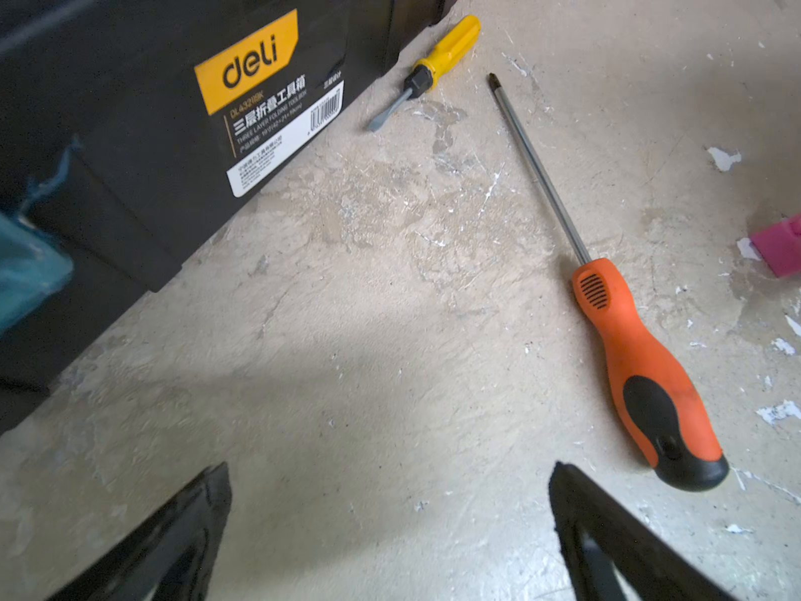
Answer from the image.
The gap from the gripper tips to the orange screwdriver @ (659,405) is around 0.134 m.
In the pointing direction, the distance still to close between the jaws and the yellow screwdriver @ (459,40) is 0.221 m.
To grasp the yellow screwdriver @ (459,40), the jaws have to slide right.
